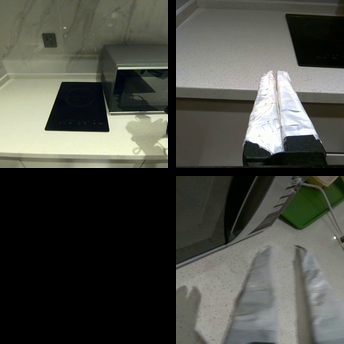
Camera-to-curved handle @ (252, 204) range (centimeters)?
24.9
Tell me which of the green tray @ (310, 204) and the point at (241, 245) is more distant from the lens.
green tray @ (310, 204)
Verify: the point at (195, 340) has smaller depth from the camera than the point at (241, 237).
yes
Measure the green tray @ (310, 204) to the point at (241, 245), straight line. Use centimeters.
27.3
Distance of the point at (208, 246) from camera < 40 cm?
yes
